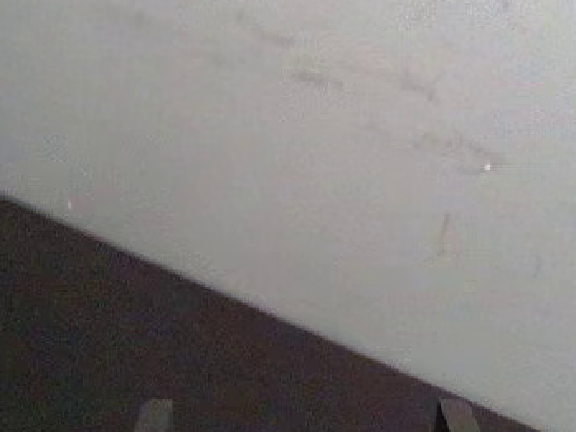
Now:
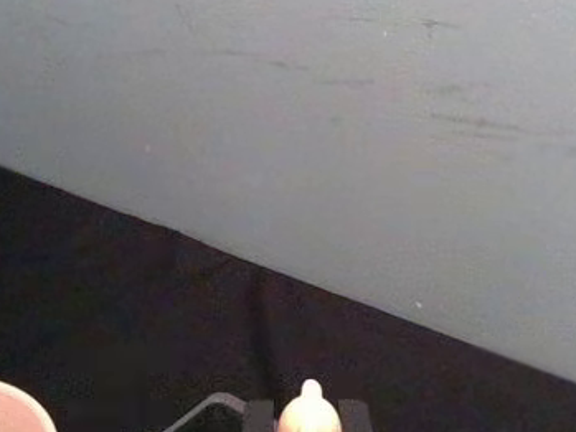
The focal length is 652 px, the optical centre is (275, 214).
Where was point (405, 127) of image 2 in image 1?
[63, 11]
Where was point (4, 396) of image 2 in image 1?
out of view
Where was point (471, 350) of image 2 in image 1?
[108, 248]
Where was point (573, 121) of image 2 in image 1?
[218, 29]
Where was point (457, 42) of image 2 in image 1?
out of view
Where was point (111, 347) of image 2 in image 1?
out of view
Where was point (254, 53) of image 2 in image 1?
out of view
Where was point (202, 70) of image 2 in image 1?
out of view
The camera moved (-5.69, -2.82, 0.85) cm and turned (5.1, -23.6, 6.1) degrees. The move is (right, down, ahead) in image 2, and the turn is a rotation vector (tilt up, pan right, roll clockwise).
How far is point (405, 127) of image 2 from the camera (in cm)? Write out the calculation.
In image 1: (63, 11)
Lens distortion: small
Without the rotation = (63, 11) rotated by (-5.1, 23.6, -6.1) degrees = (324, 90)
Parallax in x = 324 - 405 = -81 px
Pixels from centre = 324 - 275 = 49 px
Depth = (focal length · move right - pixels from centre · move ahead) / parallax = (652 · (-5.69) - 49 · 0.85) / (-81) = (-3709.88 - 41.65) / (-81) = -3751.53 / (-81) = 46.3 cm
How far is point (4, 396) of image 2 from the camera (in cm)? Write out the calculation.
In image 1: out of view, so can't triangulate
Depth ≈ 29.8 cm
